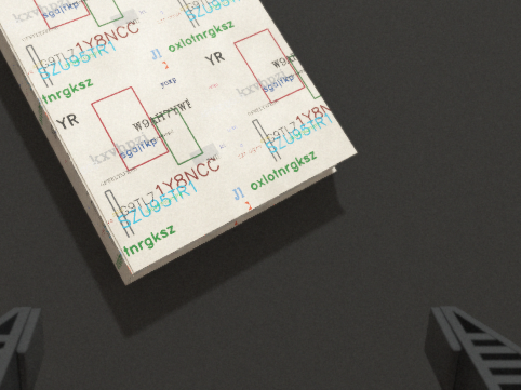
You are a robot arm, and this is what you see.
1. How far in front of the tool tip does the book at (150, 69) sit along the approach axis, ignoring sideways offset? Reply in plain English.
The fingertips would draw level with the book at (150, 69) after a forward move of 189 millimeters.
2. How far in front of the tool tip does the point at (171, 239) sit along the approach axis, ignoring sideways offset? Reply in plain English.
The fingertips would draw level with the point at (171, 239) after a forward move of 135 millimeters.
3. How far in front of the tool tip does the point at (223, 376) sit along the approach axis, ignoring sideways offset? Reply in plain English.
The fingertips would draw level with the point at (223, 376) after a forward move of 121 millimeters.
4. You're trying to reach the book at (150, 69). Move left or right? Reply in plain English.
With respect to the fingers, the book at (150, 69) is located on the left.
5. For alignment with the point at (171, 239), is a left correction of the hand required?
Yes
